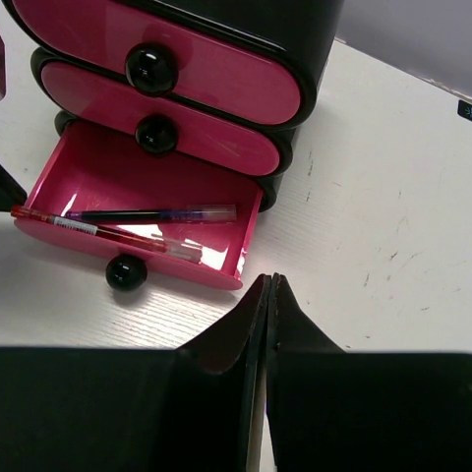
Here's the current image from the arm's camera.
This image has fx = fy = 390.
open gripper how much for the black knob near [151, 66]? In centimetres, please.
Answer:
roughly 2.9 centimetres
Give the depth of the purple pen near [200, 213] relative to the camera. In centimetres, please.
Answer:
roughly 34.4 centimetres
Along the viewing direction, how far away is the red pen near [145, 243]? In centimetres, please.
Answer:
roughly 30.3 centimetres
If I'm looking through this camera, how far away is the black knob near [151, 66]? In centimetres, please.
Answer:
roughly 21.9 centimetres
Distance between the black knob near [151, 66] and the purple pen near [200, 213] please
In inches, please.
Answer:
roughly 5.8 inches
